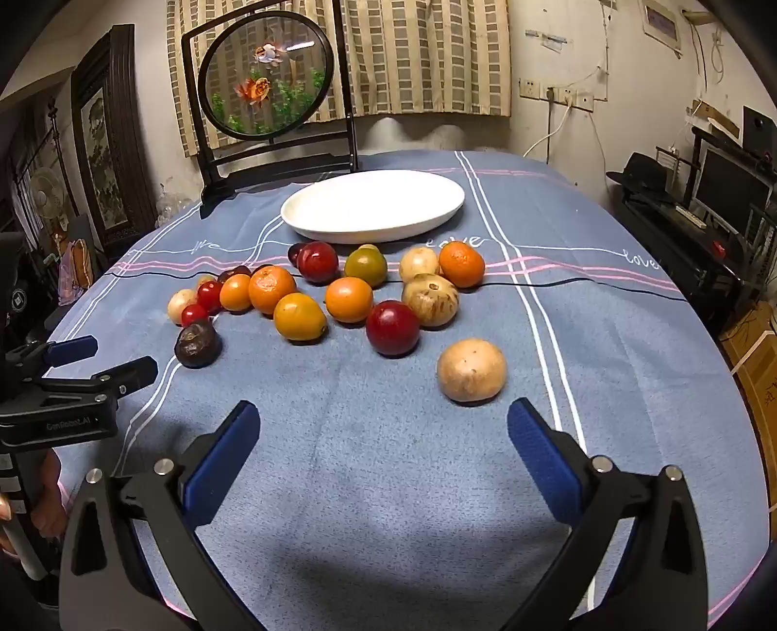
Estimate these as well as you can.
the dark fruit near (392, 323) depth value: 8 inches
distant one of the white plate, the large orange near (271, 283): the white plate
